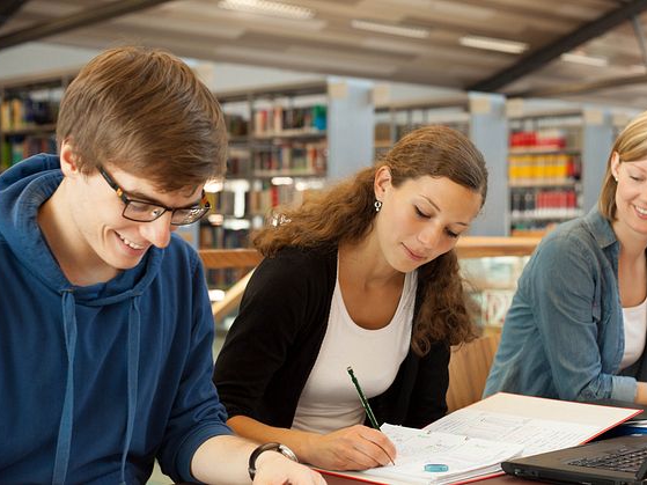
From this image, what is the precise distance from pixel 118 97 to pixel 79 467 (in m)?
0.51

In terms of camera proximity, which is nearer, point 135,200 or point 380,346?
point 135,200

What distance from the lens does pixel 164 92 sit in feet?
3.89

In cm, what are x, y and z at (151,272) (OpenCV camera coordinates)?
(-24, 4, 138)

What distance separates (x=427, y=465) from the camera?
4.47 ft

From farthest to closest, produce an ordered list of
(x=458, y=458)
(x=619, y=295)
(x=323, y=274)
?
(x=619, y=295) > (x=323, y=274) > (x=458, y=458)

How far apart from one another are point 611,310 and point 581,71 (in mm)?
14579

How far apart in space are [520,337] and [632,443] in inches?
30.2

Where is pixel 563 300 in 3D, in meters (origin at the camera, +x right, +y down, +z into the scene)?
(0.53, 0.13, 2.17)

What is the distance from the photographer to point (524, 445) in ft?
4.96

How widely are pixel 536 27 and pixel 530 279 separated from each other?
12.1 meters

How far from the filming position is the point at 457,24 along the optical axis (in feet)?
43.0

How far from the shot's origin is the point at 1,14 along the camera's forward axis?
1034cm

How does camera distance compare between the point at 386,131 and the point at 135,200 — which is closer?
the point at 135,200

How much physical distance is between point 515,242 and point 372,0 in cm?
750

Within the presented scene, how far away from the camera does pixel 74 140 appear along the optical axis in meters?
1.20

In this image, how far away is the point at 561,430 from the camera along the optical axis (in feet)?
5.32

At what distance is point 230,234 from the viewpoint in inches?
379

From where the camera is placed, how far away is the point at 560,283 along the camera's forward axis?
2181 mm

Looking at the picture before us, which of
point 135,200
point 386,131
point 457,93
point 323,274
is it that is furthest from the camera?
point 457,93

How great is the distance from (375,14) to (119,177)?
11320 millimetres

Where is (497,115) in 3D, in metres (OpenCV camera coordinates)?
(1.93, -1.42, 11.00)

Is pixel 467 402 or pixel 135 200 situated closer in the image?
pixel 135 200
